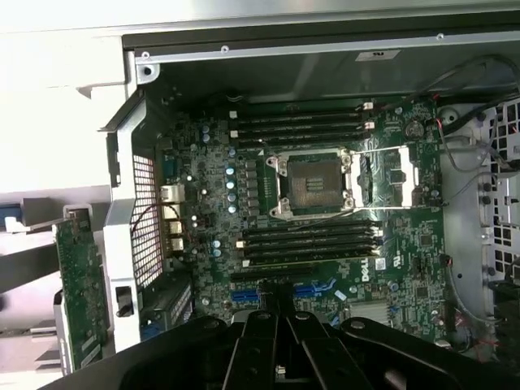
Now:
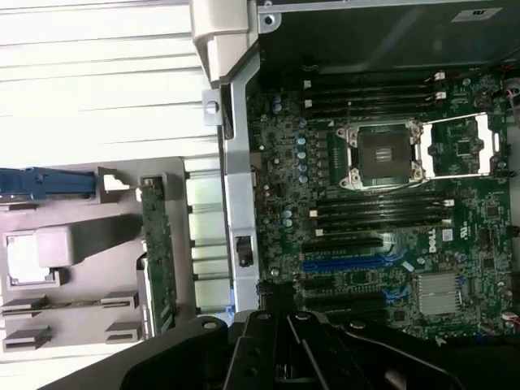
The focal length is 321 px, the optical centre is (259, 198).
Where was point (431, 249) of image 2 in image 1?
[364, 278]
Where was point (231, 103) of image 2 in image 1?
[118, 151]
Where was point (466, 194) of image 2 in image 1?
[399, 223]
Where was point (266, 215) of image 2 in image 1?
[195, 245]
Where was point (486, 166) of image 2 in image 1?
[408, 199]
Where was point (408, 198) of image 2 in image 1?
[339, 227]
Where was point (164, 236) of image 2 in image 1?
[91, 267]
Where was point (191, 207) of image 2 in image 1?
hidden
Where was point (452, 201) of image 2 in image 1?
[383, 231]
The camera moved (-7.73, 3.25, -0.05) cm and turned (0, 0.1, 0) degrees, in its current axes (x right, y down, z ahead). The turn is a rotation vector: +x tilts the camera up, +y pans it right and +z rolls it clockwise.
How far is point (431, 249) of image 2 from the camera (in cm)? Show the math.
Same point in image 1: (364, 278)
Lens distortion: small
Corrected for the turn = (364, 278) rotated by (0, -0.1, 0) degrees = (363, 278)
Disparity in x = 363 - 431 = -68 px
Pixels from centre = 363 - 259 = 104 px
Depth = (focal length * move right - pixels from centre * move ahead) / disparity = (321 * (-7.73) - 104 * (-0.05)) / (-68) = (-2481.33 - (-5.2)) / (-68) = -2476.13 / (-68) = 36.4 cm
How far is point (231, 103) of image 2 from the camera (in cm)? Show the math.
Same point in image 1: (118, 151)
Lens distortion: small
Corrected for the turn = (118, 151) rotated by (0, -0.1, 0) degrees = (117, 151)
Disparity in x = 117 - 231 = -114 px
Pixels from centre = 117 - 259 = -142 px
Depth = (focal length * move right - pixels from centre * move ahead) / disparity = (321 * (-7.73) - (-142) * (-0.05)) / (-114) = (-2481.33 - 7.1) / (-114) = -2488.43 / (-114) = 21.8 cm
